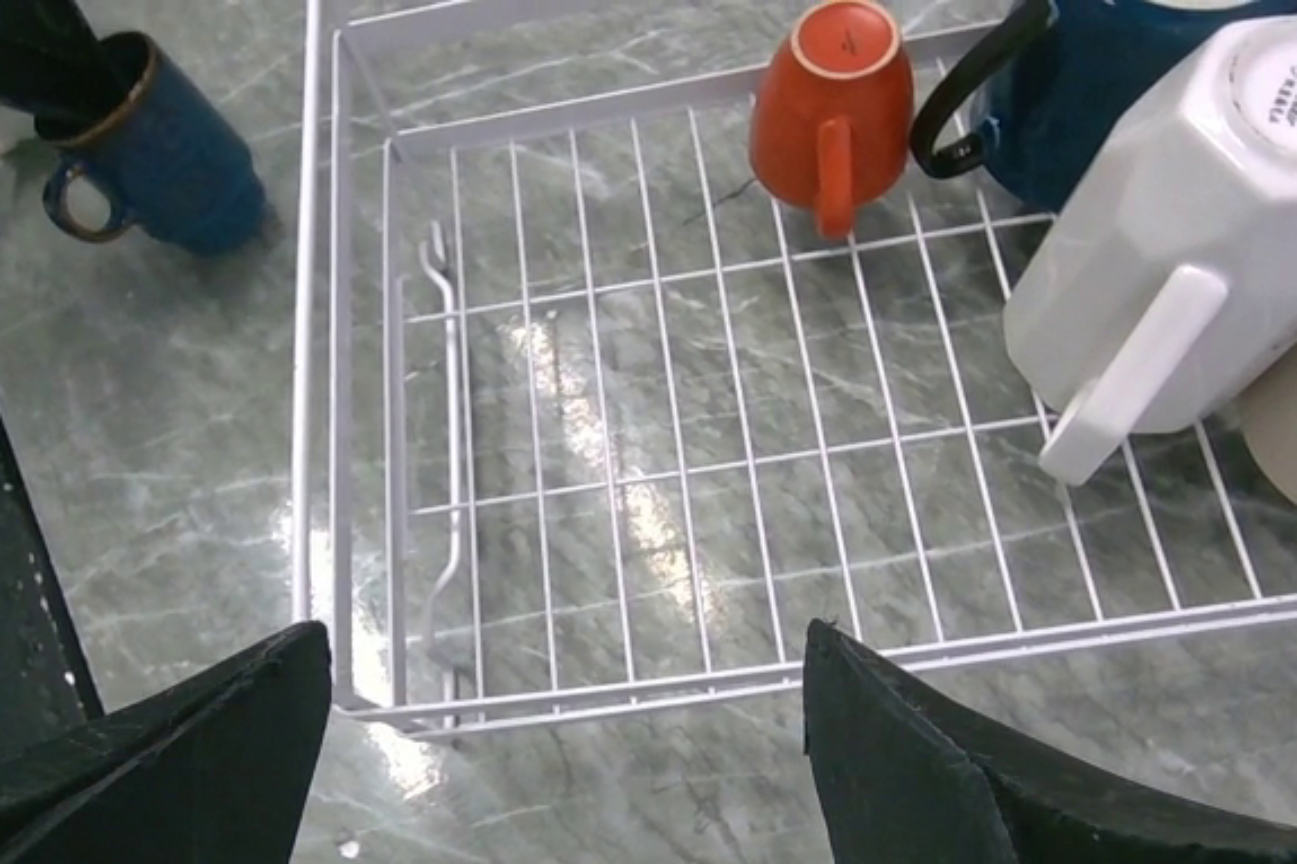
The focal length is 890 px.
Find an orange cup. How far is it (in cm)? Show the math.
Location: (833, 102)
Opposite edges: (756, 104), (908, 127)
Span in the image = sqrt((908 - 756)^2 + (127 - 104)^2) = 154 px
Real span: about 5.7 cm
Depth = focal length * real span / span in the image = 890 * 5.7 / 154 = 32.9 cm
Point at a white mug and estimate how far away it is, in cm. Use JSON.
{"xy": [1153, 303], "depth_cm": 24.2}
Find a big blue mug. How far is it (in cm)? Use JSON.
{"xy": [165, 159], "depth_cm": 37.7}
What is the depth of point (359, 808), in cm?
34.7
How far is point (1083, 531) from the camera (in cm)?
34.7
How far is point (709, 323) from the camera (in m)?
0.396
